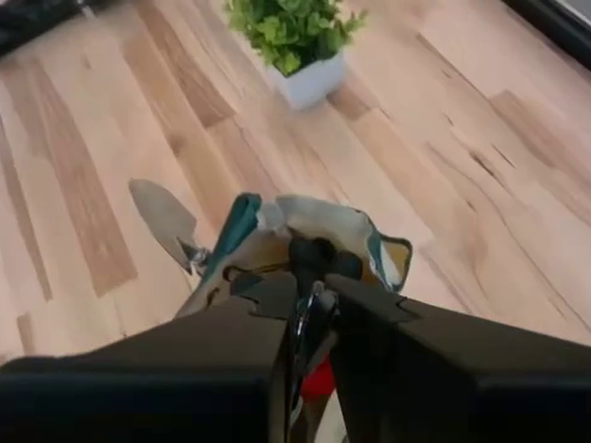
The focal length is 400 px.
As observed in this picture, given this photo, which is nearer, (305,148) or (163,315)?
(163,315)

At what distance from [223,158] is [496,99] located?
0.29 m

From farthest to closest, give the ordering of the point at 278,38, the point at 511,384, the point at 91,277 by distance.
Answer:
the point at 91,277 → the point at 278,38 → the point at 511,384

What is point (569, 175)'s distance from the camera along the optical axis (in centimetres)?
38.0

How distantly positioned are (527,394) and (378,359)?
0.103 ft

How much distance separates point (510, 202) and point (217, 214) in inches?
10.97

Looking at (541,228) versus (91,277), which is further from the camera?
(91,277)

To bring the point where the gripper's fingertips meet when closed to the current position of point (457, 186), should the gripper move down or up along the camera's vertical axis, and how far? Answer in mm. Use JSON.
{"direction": "up", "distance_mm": 53}

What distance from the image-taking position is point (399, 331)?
0.06 metres

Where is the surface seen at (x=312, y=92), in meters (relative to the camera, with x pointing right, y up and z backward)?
(0.017, 0.133, -0.418)

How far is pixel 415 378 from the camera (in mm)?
58

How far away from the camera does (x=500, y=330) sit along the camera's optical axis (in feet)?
0.19

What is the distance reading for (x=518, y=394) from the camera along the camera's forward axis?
0.04 metres

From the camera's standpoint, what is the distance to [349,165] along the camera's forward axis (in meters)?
0.41

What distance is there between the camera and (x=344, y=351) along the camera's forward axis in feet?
0.25

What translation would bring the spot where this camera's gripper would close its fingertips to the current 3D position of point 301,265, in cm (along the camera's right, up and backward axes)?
(-0.1, -0.6, -12.3)

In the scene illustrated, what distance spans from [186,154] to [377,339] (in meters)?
0.40

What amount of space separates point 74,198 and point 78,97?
0.14 meters

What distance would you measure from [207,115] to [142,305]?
0.733 ft

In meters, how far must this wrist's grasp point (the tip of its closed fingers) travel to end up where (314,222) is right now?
0.13

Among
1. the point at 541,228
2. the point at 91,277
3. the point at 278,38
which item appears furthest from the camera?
the point at 91,277

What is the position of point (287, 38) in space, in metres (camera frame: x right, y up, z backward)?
(-0.007, 0.150, -0.329)

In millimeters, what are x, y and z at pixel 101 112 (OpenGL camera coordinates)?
(-238, 134, -477)

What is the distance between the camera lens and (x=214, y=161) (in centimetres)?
43.1

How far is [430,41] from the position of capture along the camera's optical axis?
457 mm

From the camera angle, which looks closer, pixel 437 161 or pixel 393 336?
pixel 393 336

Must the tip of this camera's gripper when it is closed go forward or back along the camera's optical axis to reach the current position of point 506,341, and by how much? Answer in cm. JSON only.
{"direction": "back", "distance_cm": 5.6}
